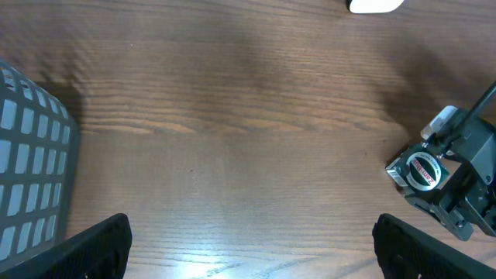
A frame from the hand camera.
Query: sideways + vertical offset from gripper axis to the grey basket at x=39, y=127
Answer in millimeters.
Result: It's 210 millimeters to the left and 25 millimeters down.
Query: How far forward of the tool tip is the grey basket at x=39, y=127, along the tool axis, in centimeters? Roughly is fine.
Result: Around 16 centimeters to go.
